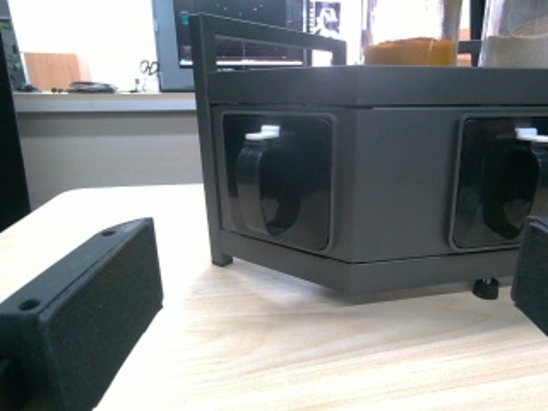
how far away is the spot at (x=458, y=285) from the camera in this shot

The spot at (x=458, y=285) has a depth from the camera of 25 centimeters.

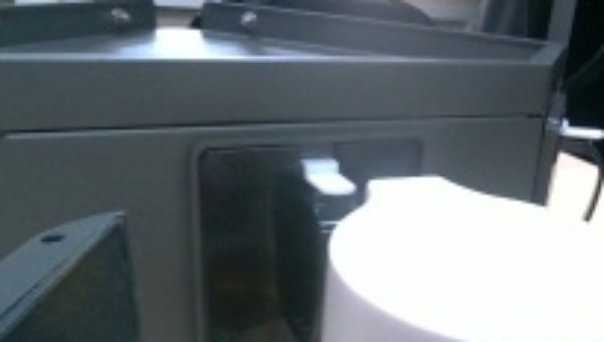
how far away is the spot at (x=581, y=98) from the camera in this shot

The spot at (x=581, y=98) has a depth from the camera of 159 centimeters.

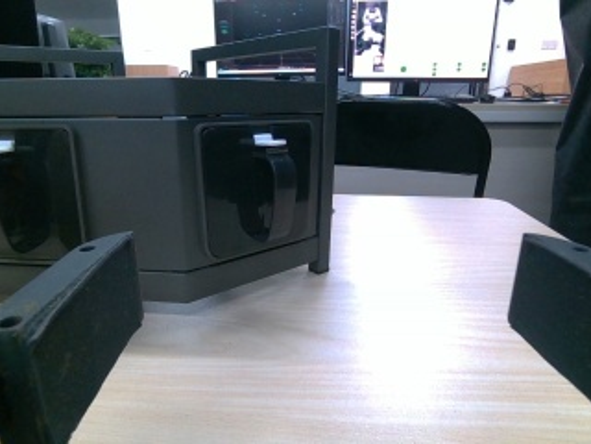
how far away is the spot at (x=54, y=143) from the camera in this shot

The spot at (x=54, y=143) has a depth from the camera of 22 centimeters.

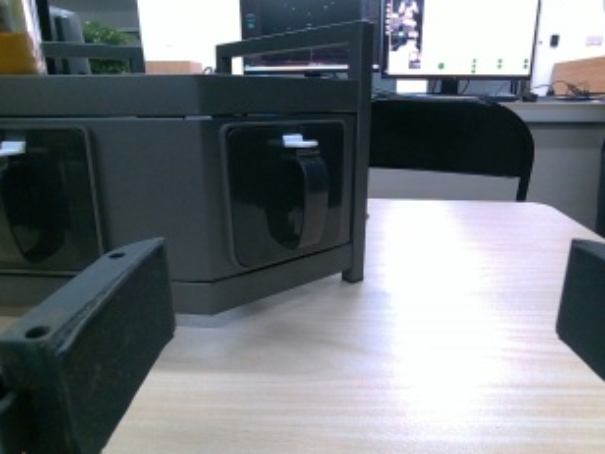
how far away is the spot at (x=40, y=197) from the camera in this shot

The spot at (x=40, y=197) has a depth from the camera of 21 centimeters.

